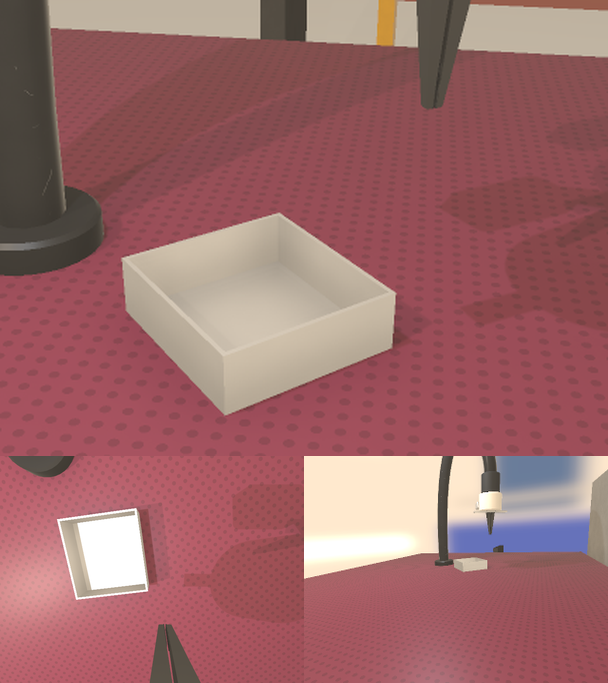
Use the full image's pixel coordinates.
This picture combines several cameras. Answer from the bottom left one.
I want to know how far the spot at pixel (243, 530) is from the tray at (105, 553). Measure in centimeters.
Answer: 20.9
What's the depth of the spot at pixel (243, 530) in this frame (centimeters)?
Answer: 22.2
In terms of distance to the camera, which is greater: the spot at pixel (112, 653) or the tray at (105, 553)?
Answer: spot at pixel (112, 653)
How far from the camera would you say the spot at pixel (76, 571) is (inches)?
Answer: 8.5
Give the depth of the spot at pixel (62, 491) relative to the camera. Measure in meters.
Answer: 0.217
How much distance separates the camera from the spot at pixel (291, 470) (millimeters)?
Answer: 205
